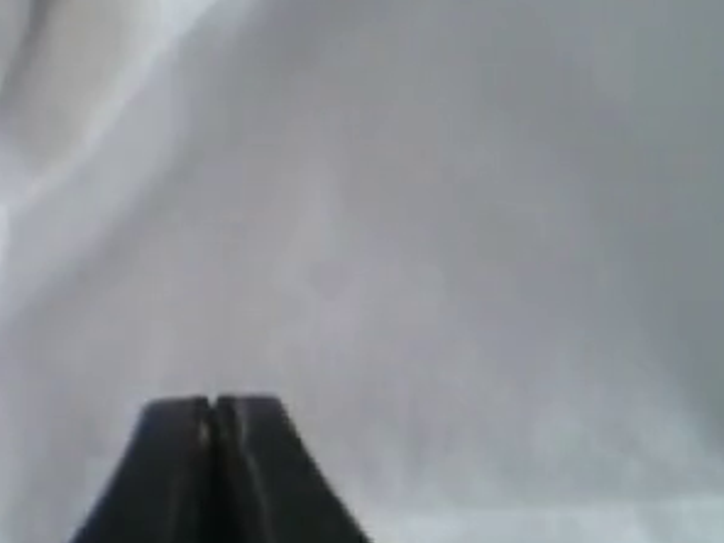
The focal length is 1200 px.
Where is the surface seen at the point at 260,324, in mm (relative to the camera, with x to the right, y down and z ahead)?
(-16, 9, 196)

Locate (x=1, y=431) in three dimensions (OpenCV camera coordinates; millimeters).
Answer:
(-60, 27, 197)

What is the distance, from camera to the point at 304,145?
17.8 cm

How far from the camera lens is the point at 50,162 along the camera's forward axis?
17.1 centimetres

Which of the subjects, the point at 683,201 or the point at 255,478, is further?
the point at 683,201

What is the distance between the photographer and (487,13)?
0.562 ft

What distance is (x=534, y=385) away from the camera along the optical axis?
8.49 inches

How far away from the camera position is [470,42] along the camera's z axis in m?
0.174

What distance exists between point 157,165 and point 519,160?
0.055m

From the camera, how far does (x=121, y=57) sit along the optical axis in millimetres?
162

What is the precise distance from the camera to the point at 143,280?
186 millimetres

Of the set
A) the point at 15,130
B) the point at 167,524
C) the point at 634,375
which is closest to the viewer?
the point at 167,524

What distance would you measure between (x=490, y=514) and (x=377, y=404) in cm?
3.7

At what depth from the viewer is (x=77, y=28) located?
0.159 m

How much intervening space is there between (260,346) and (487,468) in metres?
0.052

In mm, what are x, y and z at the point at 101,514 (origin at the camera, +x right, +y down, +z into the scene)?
(-20, 19, 93)

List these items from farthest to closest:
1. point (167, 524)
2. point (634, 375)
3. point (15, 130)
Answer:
point (634, 375)
point (15, 130)
point (167, 524)

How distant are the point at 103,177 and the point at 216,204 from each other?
18 mm

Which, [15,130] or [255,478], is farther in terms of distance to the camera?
[15,130]

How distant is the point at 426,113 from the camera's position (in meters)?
0.179

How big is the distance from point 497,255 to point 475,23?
0.042 metres

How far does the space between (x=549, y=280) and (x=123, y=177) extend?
0.237ft

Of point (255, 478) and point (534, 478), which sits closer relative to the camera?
point (255, 478)
